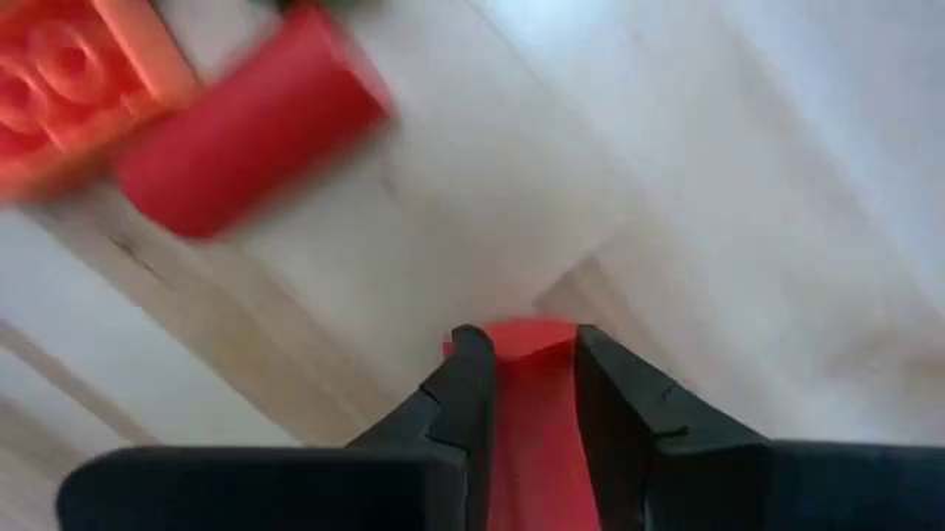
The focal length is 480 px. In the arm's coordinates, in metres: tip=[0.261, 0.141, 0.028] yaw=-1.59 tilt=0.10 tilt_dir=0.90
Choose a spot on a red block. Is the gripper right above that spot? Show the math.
Red block: at (527, 406)
Where the gripper would land: (528, 345)
Error right in the picture: about 0.000 m
Error up in the picture: about -0.013 m
Picture right, in the arm's axes = (cos(yaw), sin(yaw)) = (cos(-1.59), sin(-1.59)) = (-0.019, -1.000)
Picture up, in the arm's axes = (-sin(yaw), cos(yaw)) = (1.000, -0.019)
Move = error right * picture right + error up * picture up = 0.000 * (-0.019, -1.000) + (-0.013) * (1.000, -0.019) = (-0.013, 0.000) m
New position = tip + move = (0.261, 0.141) + (-0.013, 0.000) = (0.248, 0.141) m
Length of the move = sqrt((-0.013)^2 + 0.000^2) = 0.013 m
Lined up (within 0.02 m)? 0.013 < 0.02, so yes
